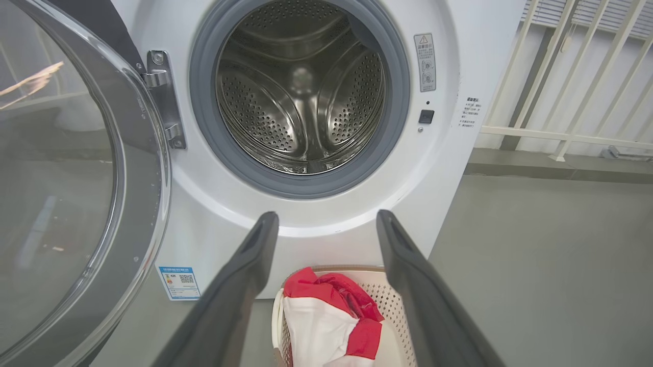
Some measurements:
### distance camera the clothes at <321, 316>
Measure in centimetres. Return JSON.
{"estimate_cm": 45.2}

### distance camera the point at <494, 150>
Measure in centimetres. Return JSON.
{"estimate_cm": 143.9}

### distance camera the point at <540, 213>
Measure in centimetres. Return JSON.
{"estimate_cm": 117.1}

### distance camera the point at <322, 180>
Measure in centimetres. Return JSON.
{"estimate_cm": 46.4}

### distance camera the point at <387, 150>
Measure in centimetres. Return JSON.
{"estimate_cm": 44.7}

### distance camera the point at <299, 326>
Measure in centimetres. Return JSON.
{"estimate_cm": 45.1}

